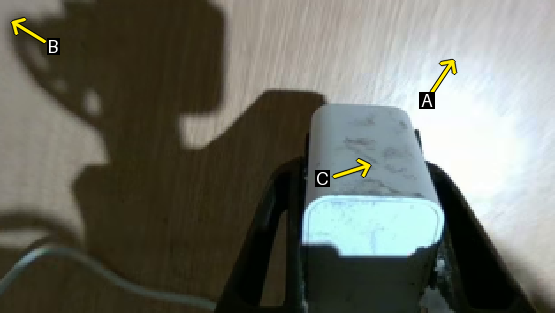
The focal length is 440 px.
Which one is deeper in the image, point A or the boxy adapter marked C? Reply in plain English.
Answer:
I'd go with point A.
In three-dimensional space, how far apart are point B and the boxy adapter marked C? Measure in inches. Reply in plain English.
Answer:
Best guess: 7.1 inches.
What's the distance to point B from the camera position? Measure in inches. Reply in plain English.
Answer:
Roughly 8.2 inches from the viewpoint.
